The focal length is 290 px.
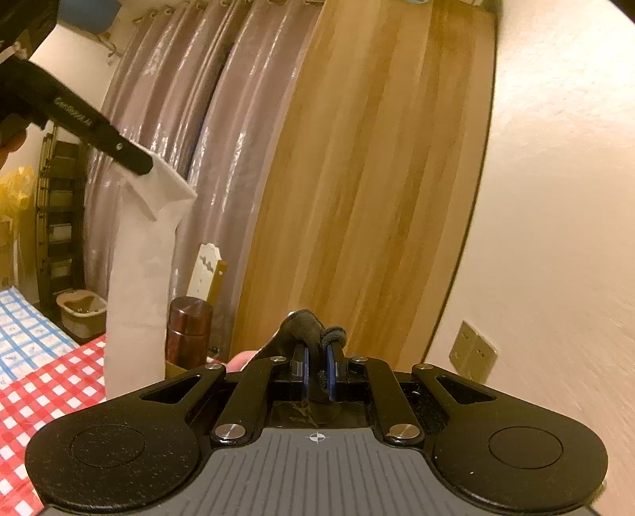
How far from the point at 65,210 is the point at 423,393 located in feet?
8.388

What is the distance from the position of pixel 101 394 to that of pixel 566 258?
84.3cm

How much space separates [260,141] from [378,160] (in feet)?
3.592

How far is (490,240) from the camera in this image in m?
0.510

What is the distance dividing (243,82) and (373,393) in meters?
1.891

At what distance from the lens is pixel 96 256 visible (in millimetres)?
1796

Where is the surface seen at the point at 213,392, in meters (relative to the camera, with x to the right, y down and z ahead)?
(-0.029, 0.033, 0.075)

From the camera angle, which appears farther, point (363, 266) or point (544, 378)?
point (363, 266)

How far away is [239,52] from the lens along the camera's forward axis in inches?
55.77

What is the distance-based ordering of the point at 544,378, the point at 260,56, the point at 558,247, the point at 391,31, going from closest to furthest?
the point at 544,378, the point at 558,247, the point at 391,31, the point at 260,56

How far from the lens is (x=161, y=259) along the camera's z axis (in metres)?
0.243

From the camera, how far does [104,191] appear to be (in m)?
1.684

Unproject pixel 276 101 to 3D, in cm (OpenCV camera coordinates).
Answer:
(-23.4, -98.4, 147.6)

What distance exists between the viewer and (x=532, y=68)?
0.360 metres

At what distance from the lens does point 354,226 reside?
67.7cm

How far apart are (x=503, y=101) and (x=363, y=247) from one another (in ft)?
1.671

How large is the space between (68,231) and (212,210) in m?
1.348

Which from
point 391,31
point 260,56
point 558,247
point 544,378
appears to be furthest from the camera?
point 260,56

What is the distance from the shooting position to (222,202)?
155.3 cm

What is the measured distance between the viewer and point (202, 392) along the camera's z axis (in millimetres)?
70

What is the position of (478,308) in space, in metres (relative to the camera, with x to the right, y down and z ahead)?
(0.303, 0.064, 0.496)

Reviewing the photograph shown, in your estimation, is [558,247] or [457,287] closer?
[558,247]

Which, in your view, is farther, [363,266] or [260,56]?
[260,56]
